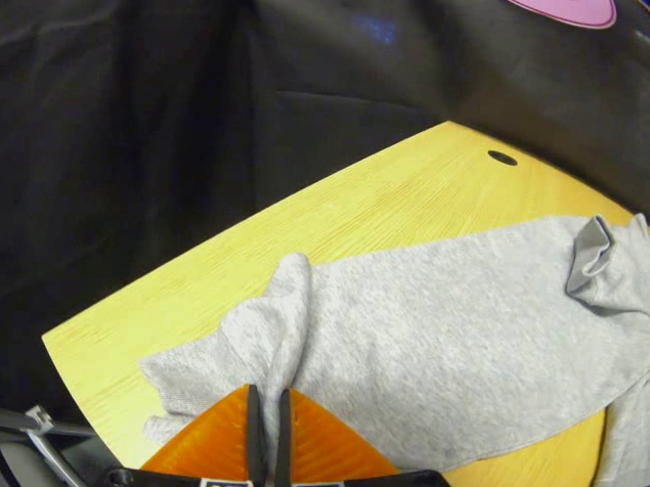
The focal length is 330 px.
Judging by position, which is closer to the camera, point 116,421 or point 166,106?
point 116,421

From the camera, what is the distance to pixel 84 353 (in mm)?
144

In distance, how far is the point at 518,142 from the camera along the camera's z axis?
0.53 m

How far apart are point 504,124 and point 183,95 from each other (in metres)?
0.57

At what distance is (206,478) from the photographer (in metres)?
0.07

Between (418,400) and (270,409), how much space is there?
0.08 metres

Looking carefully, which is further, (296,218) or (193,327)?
(296,218)

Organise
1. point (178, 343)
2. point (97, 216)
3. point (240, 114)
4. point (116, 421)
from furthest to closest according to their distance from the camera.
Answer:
1. point (240, 114)
2. point (97, 216)
3. point (178, 343)
4. point (116, 421)

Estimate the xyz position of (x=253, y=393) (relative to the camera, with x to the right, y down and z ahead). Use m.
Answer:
(-0.029, 0.072, 0.123)

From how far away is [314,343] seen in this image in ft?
0.55

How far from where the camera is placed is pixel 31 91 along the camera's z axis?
7.93 inches

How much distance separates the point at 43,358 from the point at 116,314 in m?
0.34

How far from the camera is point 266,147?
0.69 meters

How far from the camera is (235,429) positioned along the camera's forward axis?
0.10 meters

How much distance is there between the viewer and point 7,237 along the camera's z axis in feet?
0.80

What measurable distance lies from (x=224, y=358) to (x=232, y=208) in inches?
23.47

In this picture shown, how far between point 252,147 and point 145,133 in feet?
1.04

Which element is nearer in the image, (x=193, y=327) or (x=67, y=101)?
(x=193, y=327)

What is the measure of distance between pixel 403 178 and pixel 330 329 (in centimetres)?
22.8

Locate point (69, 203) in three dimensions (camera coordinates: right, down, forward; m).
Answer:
(-0.313, -0.063, 0.313)

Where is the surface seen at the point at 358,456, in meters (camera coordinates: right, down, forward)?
(0.014, 0.078, 0.085)

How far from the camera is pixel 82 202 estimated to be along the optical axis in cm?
33.2

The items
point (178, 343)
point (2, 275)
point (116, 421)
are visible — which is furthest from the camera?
point (2, 275)
